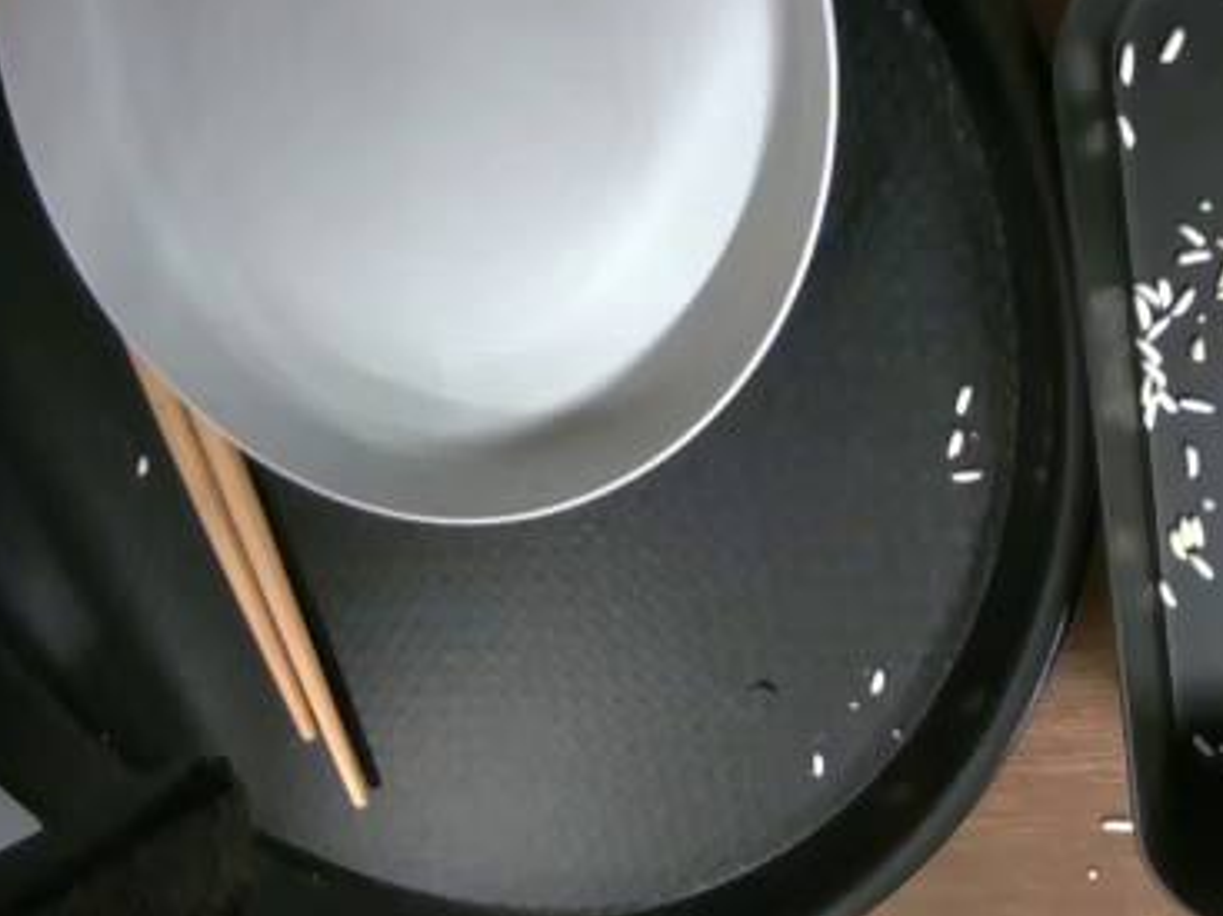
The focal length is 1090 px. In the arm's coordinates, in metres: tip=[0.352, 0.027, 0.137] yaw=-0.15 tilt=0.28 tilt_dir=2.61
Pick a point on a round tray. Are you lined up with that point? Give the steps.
Round tray: pixel (608, 661)
Where the gripper would land: (935, 380)
Offset right in the picture ≈ -0.077 m
Offset up in the picture ≈ -0.080 m
Picture right, in the arm's axes = (cos(yaw), sin(yaw)) = (cos(-0.15), sin(-0.15)) = (0.989, -0.149)
Picture up, in the arm's axes = (-sin(yaw), cos(yaw)) = (0.149, 0.989)
Move = offset right × picture right + offset up × picture up = -0.077 × (0.989, -0.149) + (-0.080) × (0.149, 0.989) = (-0.088, -0.068) m
New position = tip + move = (0.352, 0.027) + (-0.088, -0.068) = (0.264, -0.041) m
Length of the move = √((-0.088)² + (-0.068)²) = 0.111 m
Lined up (within 0.02 m)? 0.111 ≥ 0.02, so no
